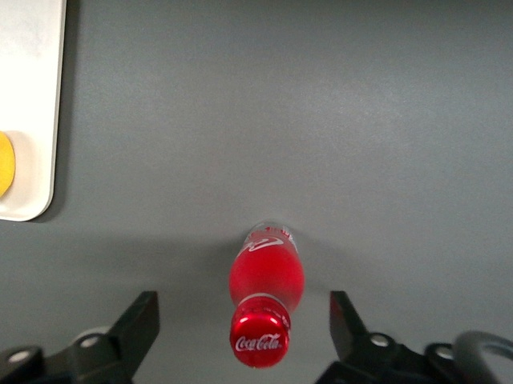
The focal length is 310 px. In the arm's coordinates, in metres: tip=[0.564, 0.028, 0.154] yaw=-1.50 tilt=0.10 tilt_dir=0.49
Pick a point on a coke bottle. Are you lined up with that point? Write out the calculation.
Coke bottle: at (265, 292)
Going straight down, the gripper lands at: (240, 298)
Gap right in the image ≈ 0.013 m
Gap up in the image ≈ -0.001 m
Image right, in the arm's axes = (cos(yaw), sin(yaw)) = (cos(-1.50), sin(-1.50)) = (0.071, -0.997)
Image up, in the arm's axes = (-sin(yaw), cos(yaw)) = (0.997, 0.071)
Move = gap right × image right + gap up × image up = 0.013 × (0.071, -0.997) + (-0.001) × (0.997, 0.071) = (0.000, -0.013) m
New position = tip + move = (0.564, 0.028) + (0.000, -0.013) = (0.564, 0.015) m
Distance to move = √(0.000² + (-0.013)²) = 0.013 m
Lined up (within 0.02 m)? 0.013 < 0.02, so yes
